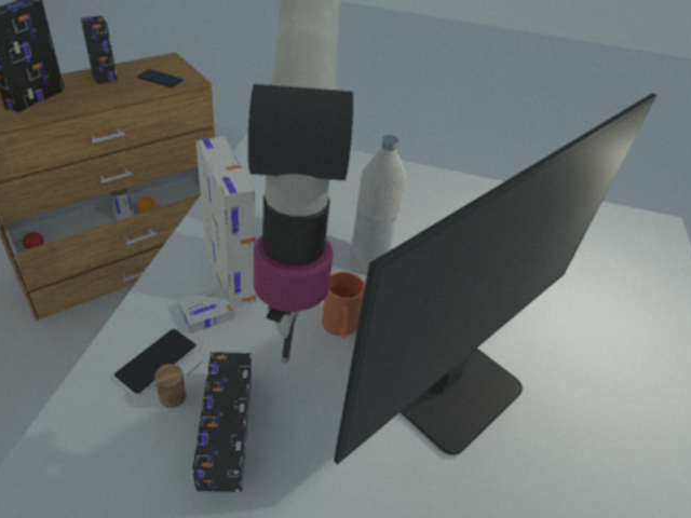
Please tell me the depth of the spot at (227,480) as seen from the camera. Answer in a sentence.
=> The estimated depth of the spot at (227,480) from the camera is 0.812 m.
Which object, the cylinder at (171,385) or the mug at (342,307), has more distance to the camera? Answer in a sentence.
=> Between the mug at (342,307) and the cylinder at (171,385), the one that lies farther from the camera is the mug.
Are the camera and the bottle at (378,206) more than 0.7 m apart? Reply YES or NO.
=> YES
